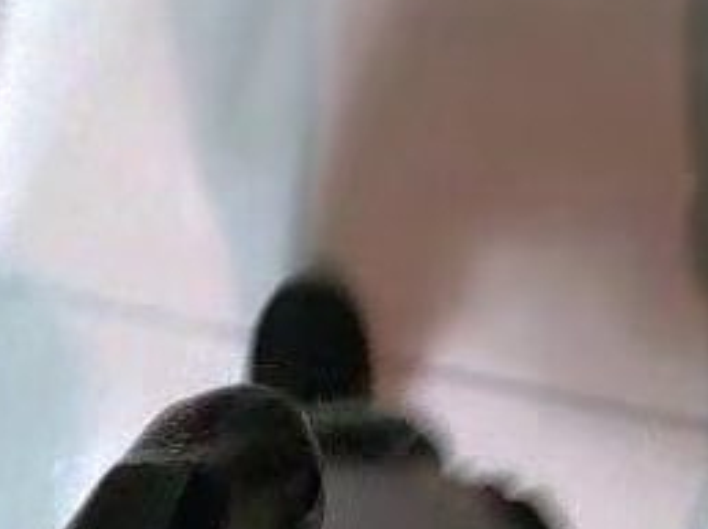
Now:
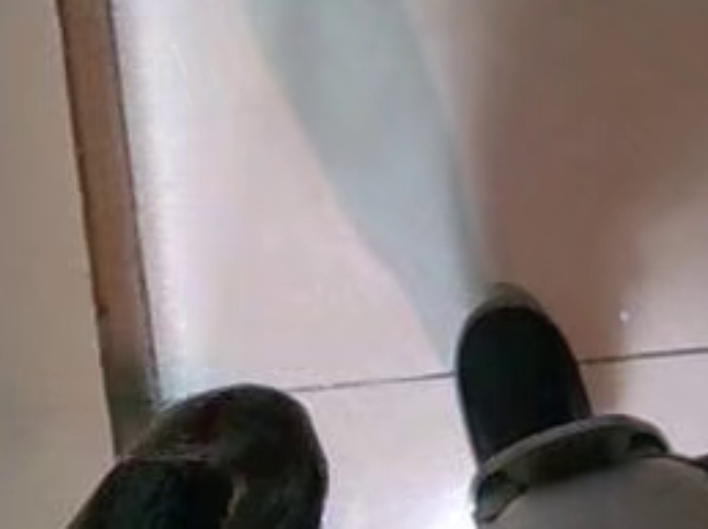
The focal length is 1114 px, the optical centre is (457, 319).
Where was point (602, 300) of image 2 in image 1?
[415, 309]
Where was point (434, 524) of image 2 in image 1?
hidden
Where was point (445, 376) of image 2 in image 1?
[242, 330]
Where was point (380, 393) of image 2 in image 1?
[169, 324]
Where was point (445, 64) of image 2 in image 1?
[337, 29]
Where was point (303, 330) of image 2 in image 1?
[108, 244]
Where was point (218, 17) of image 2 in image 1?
out of view
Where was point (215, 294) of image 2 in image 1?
[26, 179]
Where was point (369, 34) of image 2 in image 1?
out of view
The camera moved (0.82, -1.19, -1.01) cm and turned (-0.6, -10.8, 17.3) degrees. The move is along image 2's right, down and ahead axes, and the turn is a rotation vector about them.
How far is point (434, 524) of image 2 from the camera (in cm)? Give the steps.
In image 1: hidden, so can't triangulate
Depth ≈ 63.4 cm
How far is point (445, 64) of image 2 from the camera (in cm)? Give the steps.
In image 1: (337, 29)
Lens distortion: small
Without the rotation = (337, 29) rotated by (0.6, 10.8, -17.3) degrees = (462, 37)
Parallax in y = 37 − 64 = -27 px
Pixels from centre = 37 − 319 = -282 px
Depth = (focal length × move down − pixels from centre × move ahead) ÷ parallax = (1114 × (-1.19) − (-282) × (-1.01)) ÷ (-27) = (-1325.66 − 284.82) ÷ (-27) = -1610.48 ÷ (-27) = 59.6 cm
